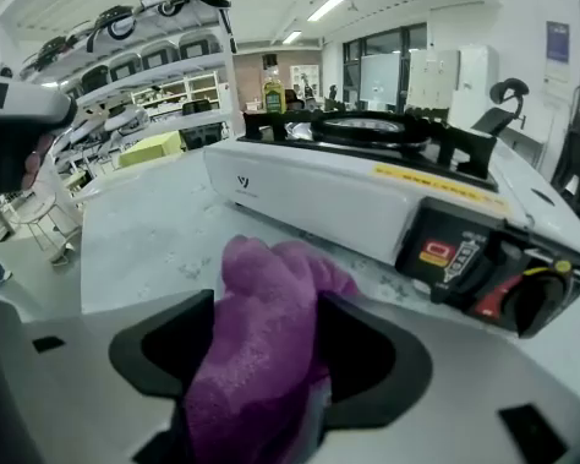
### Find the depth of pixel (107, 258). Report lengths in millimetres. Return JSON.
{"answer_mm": 148}

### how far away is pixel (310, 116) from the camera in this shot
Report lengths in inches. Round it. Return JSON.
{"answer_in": 7}

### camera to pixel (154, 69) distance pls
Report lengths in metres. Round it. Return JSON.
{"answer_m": 0.73}

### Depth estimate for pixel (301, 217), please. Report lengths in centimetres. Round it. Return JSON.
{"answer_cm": 15}

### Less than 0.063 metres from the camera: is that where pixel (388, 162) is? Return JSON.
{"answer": false}

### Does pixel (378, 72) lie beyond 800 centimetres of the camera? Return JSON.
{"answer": false}

